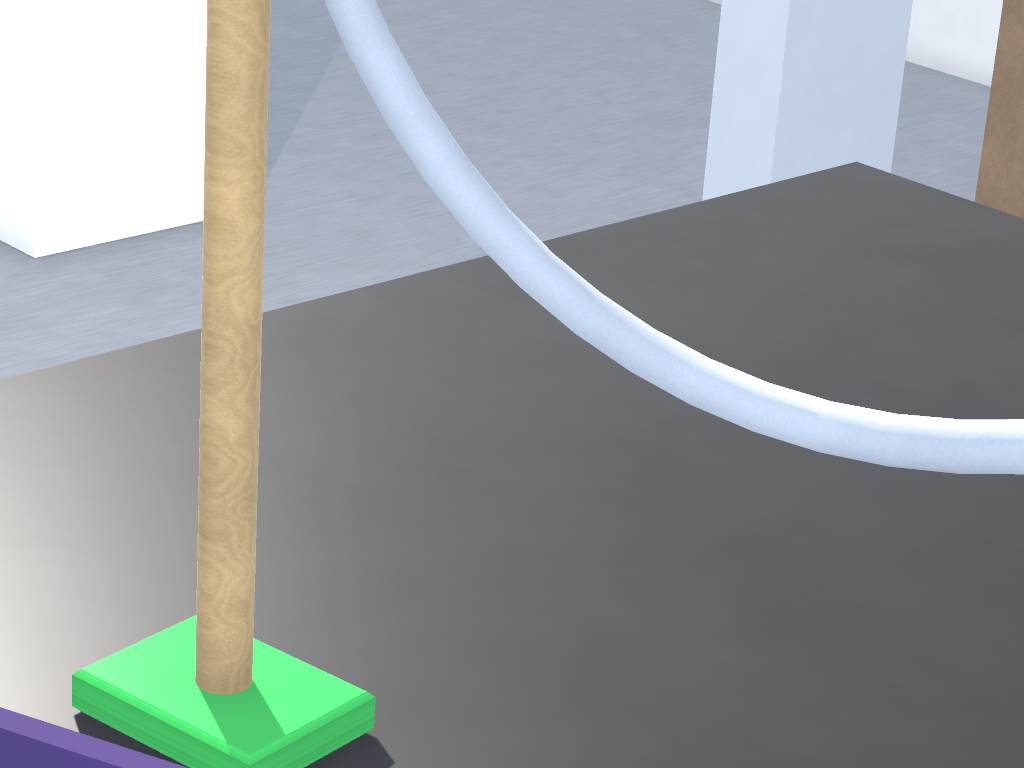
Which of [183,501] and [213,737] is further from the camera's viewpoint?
[183,501]

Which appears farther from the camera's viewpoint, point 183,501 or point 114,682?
point 183,501

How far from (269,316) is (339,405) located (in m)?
0.100

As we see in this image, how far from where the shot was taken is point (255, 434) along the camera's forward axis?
73.0 cm

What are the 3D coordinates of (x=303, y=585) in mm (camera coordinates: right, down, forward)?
(-72, 69, 859)

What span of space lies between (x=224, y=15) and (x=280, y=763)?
0.724ft

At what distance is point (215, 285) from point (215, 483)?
0.203 feet

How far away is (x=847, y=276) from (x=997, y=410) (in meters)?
0.161

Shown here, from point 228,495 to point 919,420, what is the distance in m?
0.235

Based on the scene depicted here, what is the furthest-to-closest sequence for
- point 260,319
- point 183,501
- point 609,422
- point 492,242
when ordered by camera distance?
1. point 609,422
2. point 183,501
3. point 260,319
4. point 492,242

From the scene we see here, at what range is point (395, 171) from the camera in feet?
11.329

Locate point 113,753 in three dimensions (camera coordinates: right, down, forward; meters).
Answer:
(-0.084, 0.078, 0.525)

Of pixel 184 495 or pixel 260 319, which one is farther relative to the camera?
pixel 184 495

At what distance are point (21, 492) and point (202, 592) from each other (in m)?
0.187

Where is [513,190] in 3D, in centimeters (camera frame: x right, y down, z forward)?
(0.2, -26.4, 340.9)

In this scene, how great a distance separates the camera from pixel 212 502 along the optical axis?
73.4 centimetres

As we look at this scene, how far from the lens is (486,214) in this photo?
643 mm

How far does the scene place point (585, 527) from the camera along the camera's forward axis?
91.6cm

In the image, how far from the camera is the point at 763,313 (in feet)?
3.716

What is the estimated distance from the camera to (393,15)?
13.914 ft

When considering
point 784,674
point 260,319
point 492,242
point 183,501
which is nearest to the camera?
point 492,242

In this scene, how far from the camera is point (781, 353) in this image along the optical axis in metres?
1.088

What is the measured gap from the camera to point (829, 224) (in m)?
1.256
